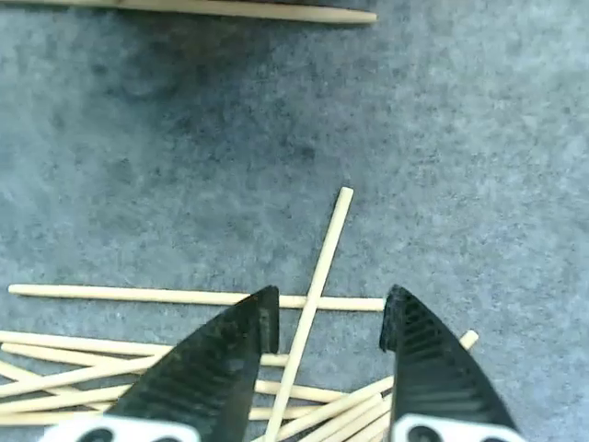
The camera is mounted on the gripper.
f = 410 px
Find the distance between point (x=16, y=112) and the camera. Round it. 19 cm.
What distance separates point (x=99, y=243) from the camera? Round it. 20 cm.
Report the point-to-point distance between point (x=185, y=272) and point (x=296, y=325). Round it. 6 cm.
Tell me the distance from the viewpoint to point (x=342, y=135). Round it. 18 cm.
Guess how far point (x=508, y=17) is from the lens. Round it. 17 cm.
